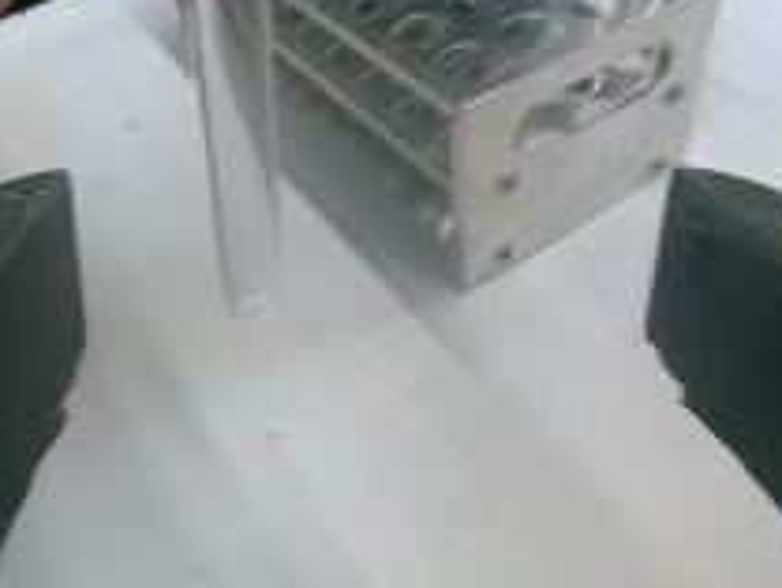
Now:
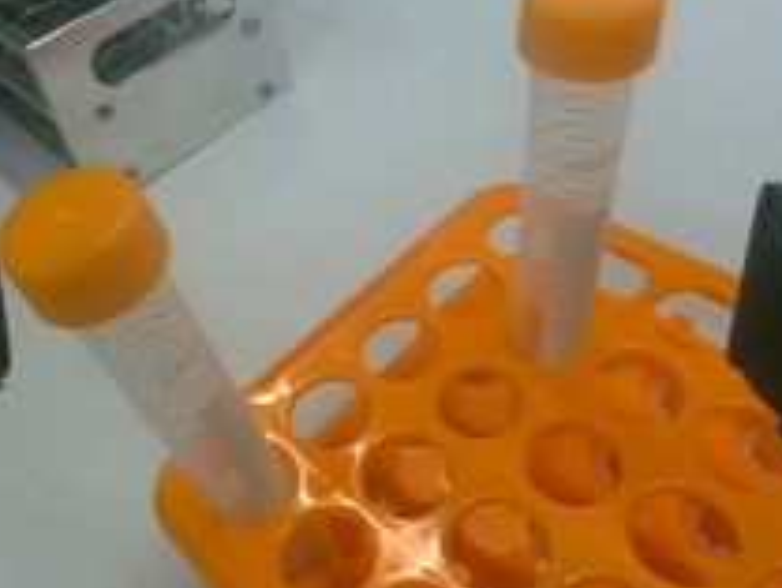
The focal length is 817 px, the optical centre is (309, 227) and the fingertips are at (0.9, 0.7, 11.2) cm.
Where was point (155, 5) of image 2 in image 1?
[600, 64]
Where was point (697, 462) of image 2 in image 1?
out of view
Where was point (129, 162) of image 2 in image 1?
[508, 240]
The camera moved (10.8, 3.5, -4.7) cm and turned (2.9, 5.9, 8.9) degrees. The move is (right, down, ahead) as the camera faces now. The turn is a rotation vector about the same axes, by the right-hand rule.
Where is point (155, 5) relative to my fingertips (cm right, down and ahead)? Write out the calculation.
Match in image 1: (600, 64)
Lens distortion: small
Corrected for the turn = (600, 64) rotated by (-2.9, -5.9, -8.9) degrees = (482, 76)
Disparity in x = 482 - 155 = 327 px
Pixels from centre = 482 - 309 = 173 px
Depth = (focal length * move right - pixels from centre * move ahead) / disparity = (817 * 10.8 - 173 * (-4.7)) / 327 = (8823.6 - (-813.1)) / 327 = 9636.7 / 327 = 29.5 cm
Right of the camera = (x - centre x) * depth / focal length = (155 - 309) * 29.5 / 817 = -5.6 cm
Down from the camera = (y - centre y) * depth / focal length = (5 - 227) * 29.5 / 817 = -8.0 cm
Offset = (right, down, depth) - fingertips = (-5.6, -8.0, 29.5) - (0.9, 0.7, 11.2) = (-6.5, -8.7, 18.3) cm
If I closed now, would that point be between the fingertips? no
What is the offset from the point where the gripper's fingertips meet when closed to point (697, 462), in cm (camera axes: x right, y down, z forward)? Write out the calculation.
Match in image 1: out of view, so can't triangulate
Depth by eye: about 15.0 cm
Right of the camera = (x - centre x) * depth / focal length = (697 - 309) * 15.0 / 817 = 7.1 cm
Down from the camera = (y - centre y) * depth / focal length = (462 - 227) * 15.0 / 817 = 4.3 cm
Offset = (right, down, depth) - fingertips = (7.1, 4.3, 15.0) - (0.9, 0.7, 11.2) = (6.2, 3.6, 3.8) cm
If I closed now, would that point be between the fingertips? no
